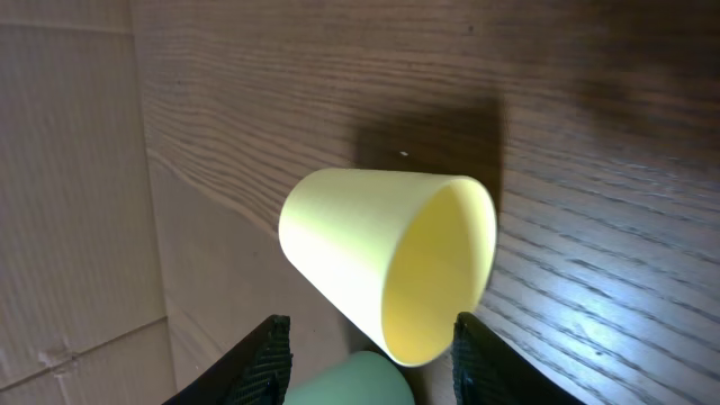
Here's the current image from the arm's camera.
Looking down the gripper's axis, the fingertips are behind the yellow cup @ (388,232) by 3.5cm.
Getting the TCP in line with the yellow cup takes 1.0cm right and 1.0cm up.
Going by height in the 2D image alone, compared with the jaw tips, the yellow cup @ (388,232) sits higher.
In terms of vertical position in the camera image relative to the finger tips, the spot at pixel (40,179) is further up.
